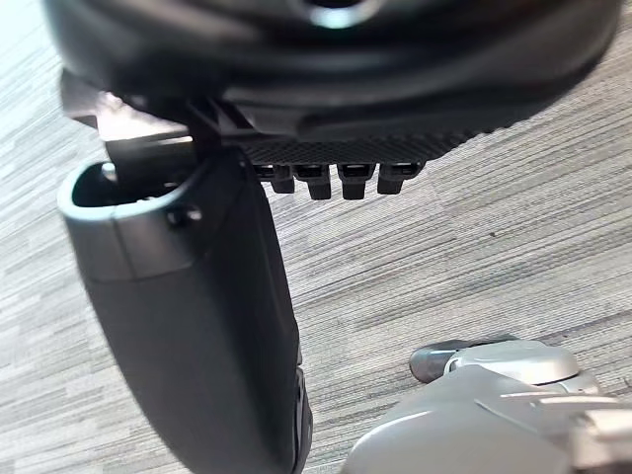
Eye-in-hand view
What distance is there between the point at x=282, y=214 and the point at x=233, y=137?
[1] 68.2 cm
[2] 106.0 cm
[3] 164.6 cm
1
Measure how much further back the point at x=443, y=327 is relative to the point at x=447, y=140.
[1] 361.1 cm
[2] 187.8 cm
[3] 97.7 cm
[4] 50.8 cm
4
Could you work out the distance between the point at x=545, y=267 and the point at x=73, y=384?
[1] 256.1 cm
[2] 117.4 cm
2
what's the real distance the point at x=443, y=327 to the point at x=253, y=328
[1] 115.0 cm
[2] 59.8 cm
2
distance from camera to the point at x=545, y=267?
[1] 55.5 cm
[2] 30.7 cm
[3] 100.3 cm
1
